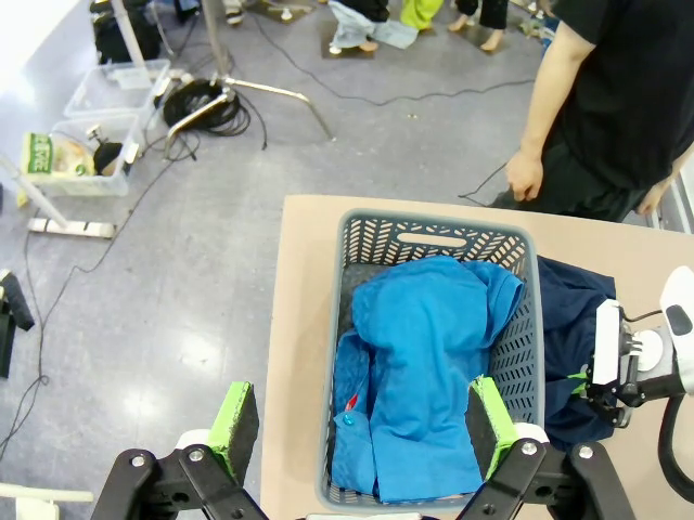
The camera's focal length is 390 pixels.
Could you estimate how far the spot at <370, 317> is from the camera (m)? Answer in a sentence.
The distance between the camera and the spot at <370, 317> comes out to 0.42 m.

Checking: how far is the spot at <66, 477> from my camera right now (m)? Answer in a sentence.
The spot at <66, 477> has a depth from the camera of 1.02 m.

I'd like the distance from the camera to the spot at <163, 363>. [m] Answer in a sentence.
Seen from the camera, the spot at <163, 363> lies at a depth of 1.24 m.

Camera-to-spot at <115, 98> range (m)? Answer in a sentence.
In camera coordinates, the spot at <115, 98> has a depth of 1.74 m.

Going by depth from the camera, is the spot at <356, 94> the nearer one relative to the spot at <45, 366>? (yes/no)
No

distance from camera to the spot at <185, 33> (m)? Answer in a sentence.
The spot at <185, 33> lies at roughly 1.95 m from the camera.

